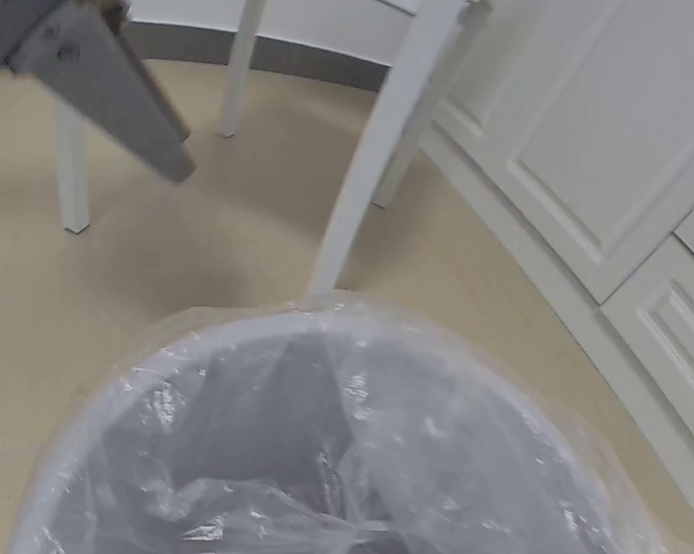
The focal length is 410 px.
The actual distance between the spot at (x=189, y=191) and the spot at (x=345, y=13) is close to 0.810 metres.
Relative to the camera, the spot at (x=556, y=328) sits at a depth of 0.683 metres.
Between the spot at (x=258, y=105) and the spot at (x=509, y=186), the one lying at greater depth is the spot at (x=258, y=105).
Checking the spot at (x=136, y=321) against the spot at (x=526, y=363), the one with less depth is the spot at (x=136, y=321).
